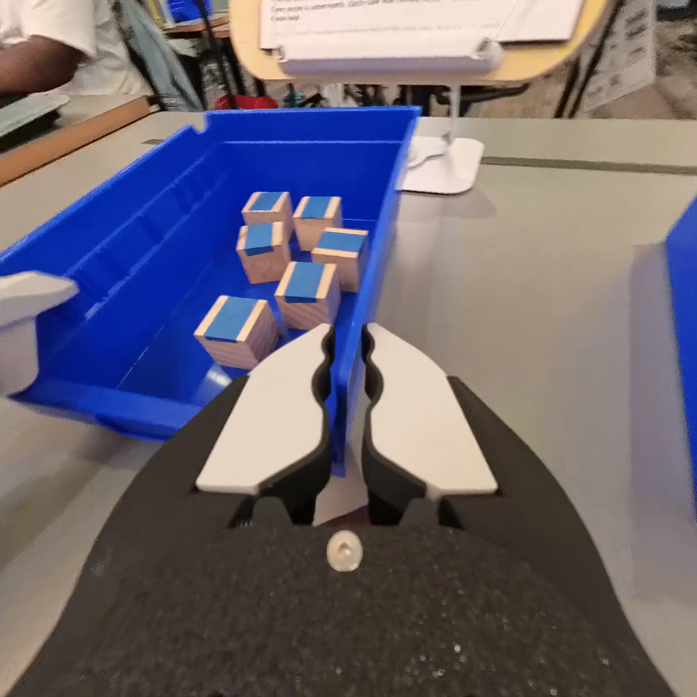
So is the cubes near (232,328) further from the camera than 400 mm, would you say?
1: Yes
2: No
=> 2
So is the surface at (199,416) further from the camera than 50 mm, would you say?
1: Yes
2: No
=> 1
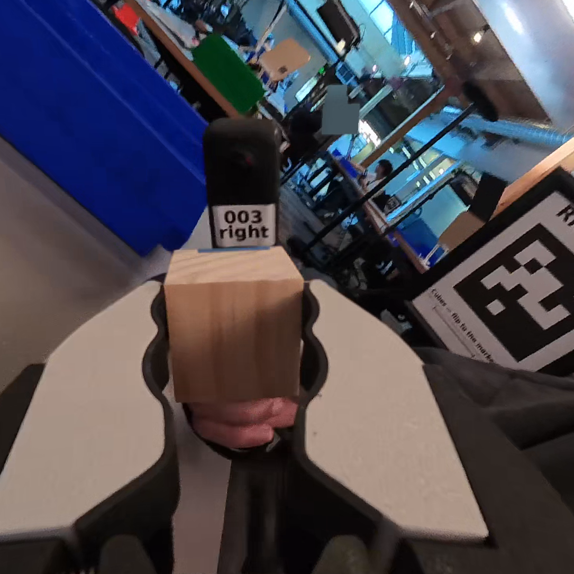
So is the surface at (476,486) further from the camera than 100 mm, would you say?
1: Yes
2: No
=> 2
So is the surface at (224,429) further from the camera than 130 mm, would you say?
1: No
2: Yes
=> 2
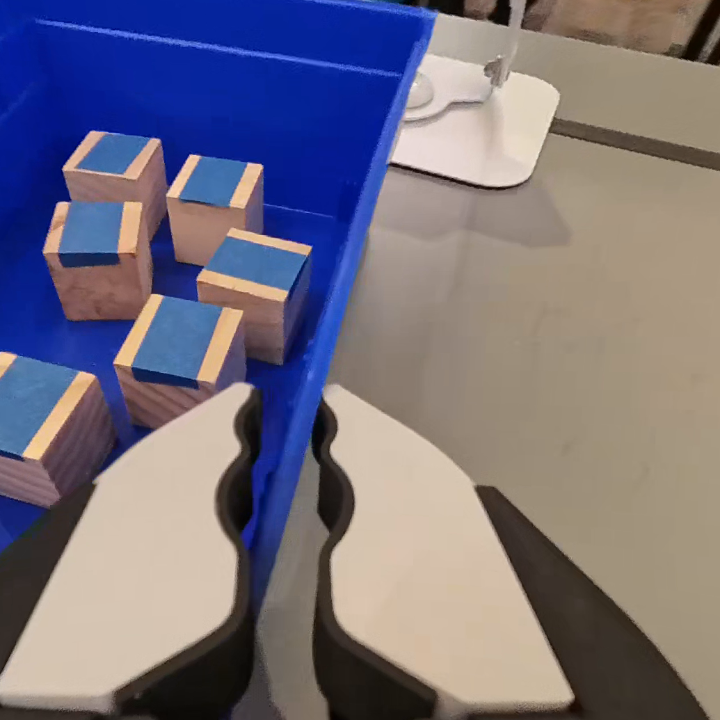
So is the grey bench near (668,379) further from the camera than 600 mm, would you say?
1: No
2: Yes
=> 1
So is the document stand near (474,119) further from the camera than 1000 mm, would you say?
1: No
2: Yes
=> 1
